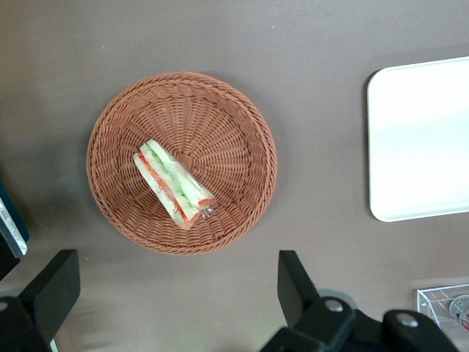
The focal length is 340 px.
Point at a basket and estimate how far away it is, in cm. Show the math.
Location: (202, 119)
Edge pixels: (87, 163), (276, 163)
Apparent size = 276 - 87 = 189 px
Physical size: about 29.0 cm
Distance = focal length * physical size / apparent size = 340 * 29.0 / 189 = 52.2 cm
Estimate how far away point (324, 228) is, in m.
0.604
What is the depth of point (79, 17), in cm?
52.1
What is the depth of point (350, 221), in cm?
60.0
